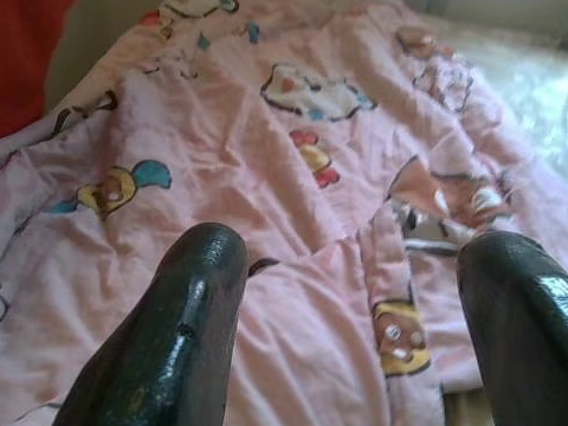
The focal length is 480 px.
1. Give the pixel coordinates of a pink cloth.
(x=316, y=180)
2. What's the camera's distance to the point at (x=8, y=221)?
49.9 cm.
